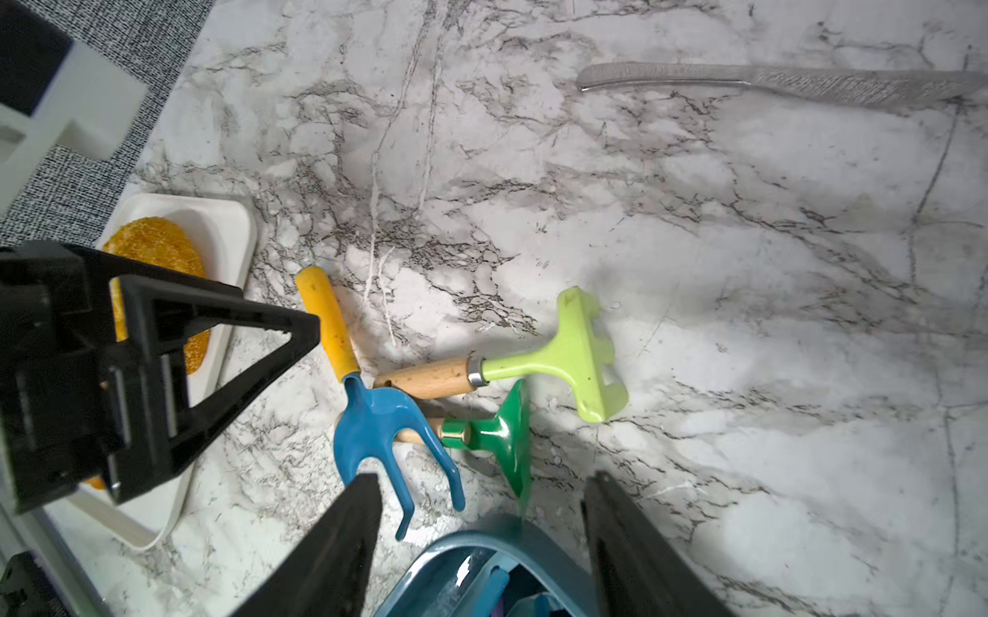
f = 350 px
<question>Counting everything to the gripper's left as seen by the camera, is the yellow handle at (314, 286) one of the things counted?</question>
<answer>yes</answer>
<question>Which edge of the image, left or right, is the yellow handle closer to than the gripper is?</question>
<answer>left</answer>
